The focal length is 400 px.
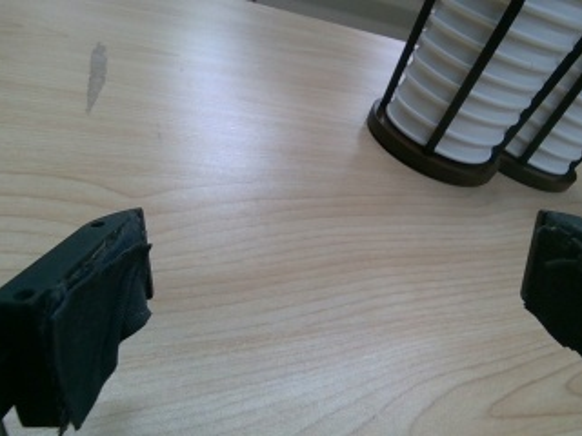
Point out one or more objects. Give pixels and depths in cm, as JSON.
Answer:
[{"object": "holder", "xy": [433, 164], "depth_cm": 26.7}, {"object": "cup stacks", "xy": [493, 82], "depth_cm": 23.5}]

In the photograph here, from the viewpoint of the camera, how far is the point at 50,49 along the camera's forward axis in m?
0.240

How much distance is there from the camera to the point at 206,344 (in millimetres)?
132

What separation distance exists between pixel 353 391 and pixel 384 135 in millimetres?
194

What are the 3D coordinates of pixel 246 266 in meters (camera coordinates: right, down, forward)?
(-0.018, 0.020, 0.163)

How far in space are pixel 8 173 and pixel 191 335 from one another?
0.103 meters

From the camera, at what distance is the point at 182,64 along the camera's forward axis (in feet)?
0.931

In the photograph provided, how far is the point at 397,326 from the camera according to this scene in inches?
6.48

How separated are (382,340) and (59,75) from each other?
0.222 meters

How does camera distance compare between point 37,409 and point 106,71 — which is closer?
point 37,409

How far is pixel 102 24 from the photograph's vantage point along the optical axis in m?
0.291

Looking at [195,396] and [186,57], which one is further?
[186,57]

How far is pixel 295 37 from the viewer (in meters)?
0.421

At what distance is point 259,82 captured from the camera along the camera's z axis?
0.987 feet

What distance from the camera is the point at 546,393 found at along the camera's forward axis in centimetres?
16.2

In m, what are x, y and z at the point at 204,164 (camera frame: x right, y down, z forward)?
(-0.045, -0.028, 0.204)

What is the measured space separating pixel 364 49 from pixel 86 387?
1.557 feet

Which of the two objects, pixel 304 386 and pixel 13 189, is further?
pixel 13 189
